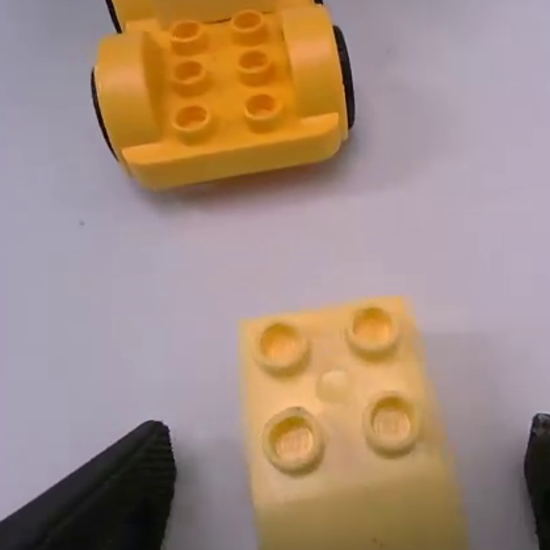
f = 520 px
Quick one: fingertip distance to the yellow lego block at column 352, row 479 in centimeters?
About 1.6 centimeters.
